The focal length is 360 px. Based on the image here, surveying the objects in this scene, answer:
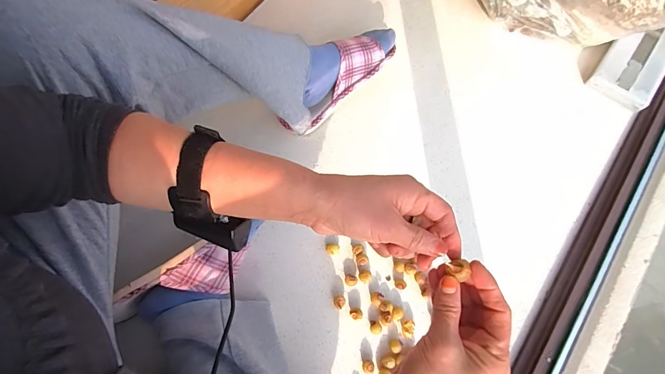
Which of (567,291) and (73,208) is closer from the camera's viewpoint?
(73,208)

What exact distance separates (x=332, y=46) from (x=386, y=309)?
439mm

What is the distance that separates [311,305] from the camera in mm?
562

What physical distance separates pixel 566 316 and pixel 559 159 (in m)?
0.279

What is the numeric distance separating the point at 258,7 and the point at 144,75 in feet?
1.421

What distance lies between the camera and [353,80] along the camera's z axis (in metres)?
0.648

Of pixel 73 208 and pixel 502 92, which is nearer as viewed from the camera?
pixel 73 208

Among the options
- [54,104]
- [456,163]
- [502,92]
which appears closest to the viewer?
[54,104]

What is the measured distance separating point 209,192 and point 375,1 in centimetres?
64.1

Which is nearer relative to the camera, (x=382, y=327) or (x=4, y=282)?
(x=4, y=282)

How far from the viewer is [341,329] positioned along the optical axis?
21.77 inches

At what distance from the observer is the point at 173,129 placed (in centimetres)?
30.2

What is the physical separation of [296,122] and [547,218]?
0.461 metres

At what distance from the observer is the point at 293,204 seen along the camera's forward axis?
29.3 centimetres

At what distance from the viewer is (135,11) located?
0.382 metres

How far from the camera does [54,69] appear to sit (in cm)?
33.5

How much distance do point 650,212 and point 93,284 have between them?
854mm

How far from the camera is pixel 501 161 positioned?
26.48 inches

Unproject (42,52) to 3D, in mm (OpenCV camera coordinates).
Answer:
(-263, -122, 327)

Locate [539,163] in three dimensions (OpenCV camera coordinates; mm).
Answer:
(383, -44, 666)

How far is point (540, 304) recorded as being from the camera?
562 mm

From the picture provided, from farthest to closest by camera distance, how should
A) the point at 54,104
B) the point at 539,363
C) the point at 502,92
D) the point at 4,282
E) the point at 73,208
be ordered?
the point at 502,92, the point at 539,363, the point at 73,208, the point at 54,104, the point at 4,282

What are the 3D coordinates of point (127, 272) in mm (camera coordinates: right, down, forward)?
(-319, 133, 562)
